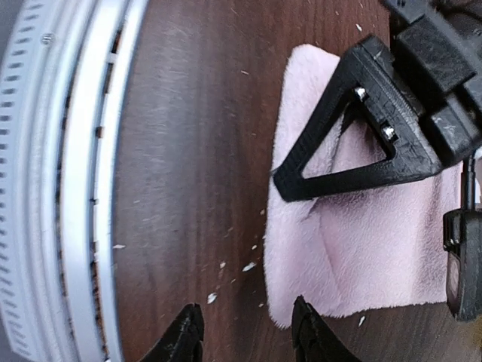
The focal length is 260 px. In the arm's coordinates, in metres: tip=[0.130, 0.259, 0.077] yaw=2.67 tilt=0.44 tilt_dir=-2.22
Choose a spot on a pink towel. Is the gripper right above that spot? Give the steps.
Pink towel: pixel (355, 252)
Going straight down, the gripper lands at: (240, 269)
Error right in the picture ~ 0.074 m
Error up in the picture ~ 0.007 m
Picture right, in the arm's axes = (cos(yaw), sin(yaw)) = (cos(2.67), sin(2.67)) = (-0.891, 0.454)
Picture up, in the arm's axes = (-sin(yaw), cos(yaw)) = (-0.454, -0.891)
Move = error right * picture right + error up * picture up = 0.074 * (-0.891, 0.454) + 0.007 * (-0.454, -0.891) = (-0.069, 0.027) m
Target = tip + move = (0.130, 0.259) + (-0.069, 0.027) = (0.061, 0.286) m
Length of the move = sqrt((-0.069)**2 + 0.027**2) = 0.074 m
Lined up (within 0.02 m)? 0.074 >= 0.02, so no
